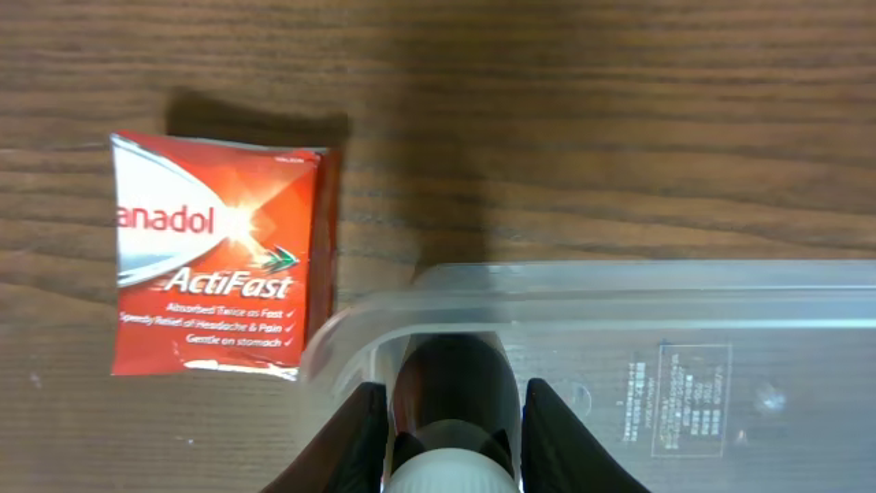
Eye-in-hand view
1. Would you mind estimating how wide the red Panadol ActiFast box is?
63 mm
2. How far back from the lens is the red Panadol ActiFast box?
143 mm
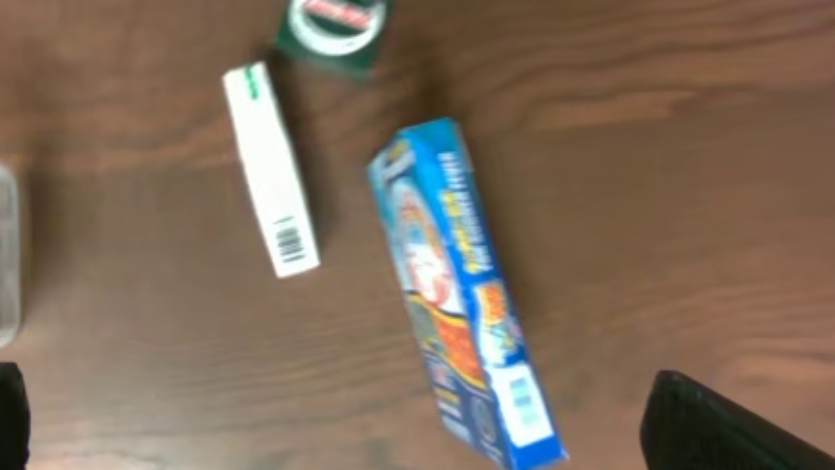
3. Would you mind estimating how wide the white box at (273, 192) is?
30 mm
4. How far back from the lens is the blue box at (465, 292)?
293 mm
